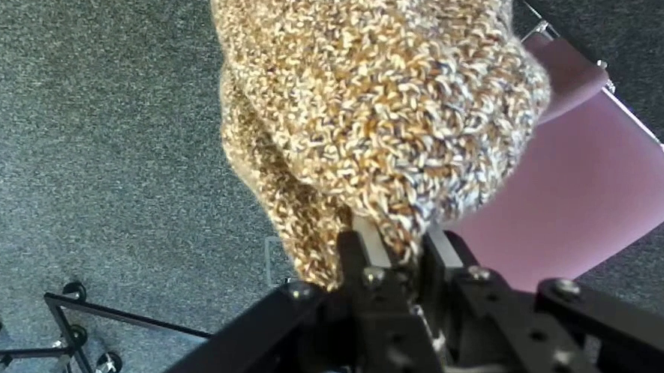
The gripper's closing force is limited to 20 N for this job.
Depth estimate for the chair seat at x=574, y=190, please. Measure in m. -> 0.9 m.
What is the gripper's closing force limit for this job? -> The closing force limit is 20 N.
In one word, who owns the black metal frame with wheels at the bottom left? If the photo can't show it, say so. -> Unknown
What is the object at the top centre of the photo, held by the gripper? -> A piece of knitted fabric
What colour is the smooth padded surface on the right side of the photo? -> Dusty pink
